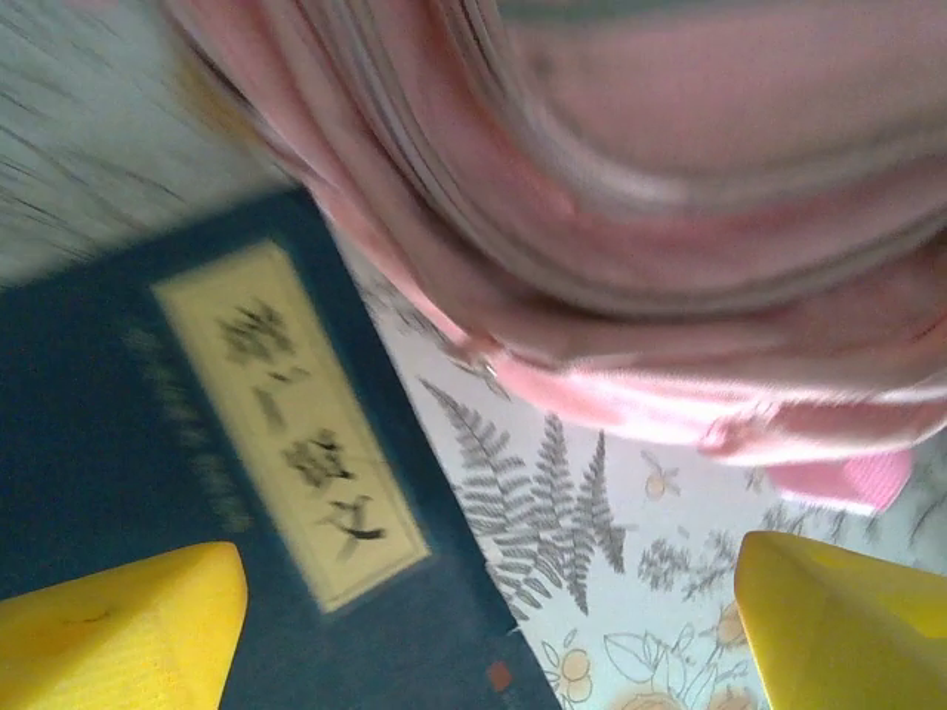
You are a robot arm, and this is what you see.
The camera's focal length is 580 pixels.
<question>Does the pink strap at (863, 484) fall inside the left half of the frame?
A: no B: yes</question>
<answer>A</answer>
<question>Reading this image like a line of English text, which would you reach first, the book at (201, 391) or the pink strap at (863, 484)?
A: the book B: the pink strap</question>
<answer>A</answer>
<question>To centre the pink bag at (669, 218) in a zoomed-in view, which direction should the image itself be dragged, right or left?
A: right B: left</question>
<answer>B</answer>
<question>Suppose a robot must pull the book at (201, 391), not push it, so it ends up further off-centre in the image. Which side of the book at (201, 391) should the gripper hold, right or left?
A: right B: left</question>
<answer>B</answer>
